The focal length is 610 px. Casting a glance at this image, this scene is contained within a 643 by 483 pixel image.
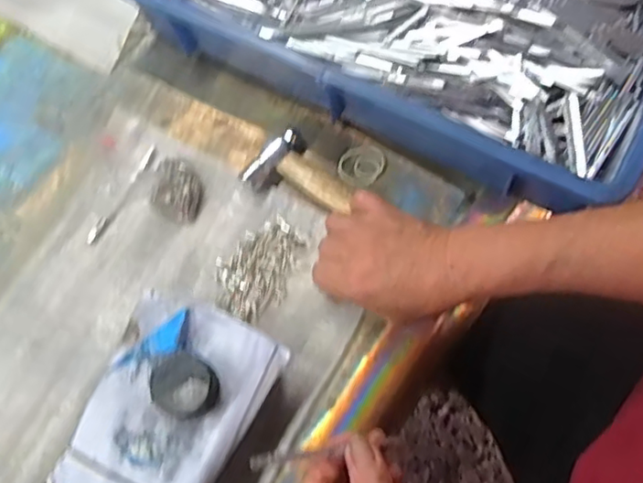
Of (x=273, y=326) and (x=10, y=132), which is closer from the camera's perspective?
(x=273, y=326)

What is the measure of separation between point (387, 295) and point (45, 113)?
13.57 inches

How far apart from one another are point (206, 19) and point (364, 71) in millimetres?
126

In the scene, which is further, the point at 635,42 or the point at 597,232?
the point at 635,42

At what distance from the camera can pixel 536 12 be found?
17.77 inches

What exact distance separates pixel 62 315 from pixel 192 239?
10.8 cm

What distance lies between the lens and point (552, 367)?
0.528 meters

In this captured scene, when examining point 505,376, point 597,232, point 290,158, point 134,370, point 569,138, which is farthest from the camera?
point 505,376

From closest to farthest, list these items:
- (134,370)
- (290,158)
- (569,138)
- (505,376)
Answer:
(134,370) → (569,138) → (290,158) → (505,376)

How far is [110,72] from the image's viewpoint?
0.540m

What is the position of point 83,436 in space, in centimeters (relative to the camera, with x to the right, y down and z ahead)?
(-14.8, 12.2, 38.0)

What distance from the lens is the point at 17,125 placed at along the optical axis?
1.706ft

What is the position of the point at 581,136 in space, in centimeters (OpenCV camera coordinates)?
(18.5, -7.4, 42.9)

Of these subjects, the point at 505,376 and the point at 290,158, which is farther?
the point at 505,376

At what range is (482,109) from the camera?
44.9cm

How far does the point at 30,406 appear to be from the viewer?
421 mm

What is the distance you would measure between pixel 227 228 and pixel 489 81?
0.227 meters

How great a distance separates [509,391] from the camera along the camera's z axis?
524 millimetres

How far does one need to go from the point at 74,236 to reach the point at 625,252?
1.277 ft

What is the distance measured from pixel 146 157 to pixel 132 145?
0.017m

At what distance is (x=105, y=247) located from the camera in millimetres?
471

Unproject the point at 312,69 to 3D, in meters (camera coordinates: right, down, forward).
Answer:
(-0.007, -0.123, 0.435)

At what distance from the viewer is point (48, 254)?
46.9 cm
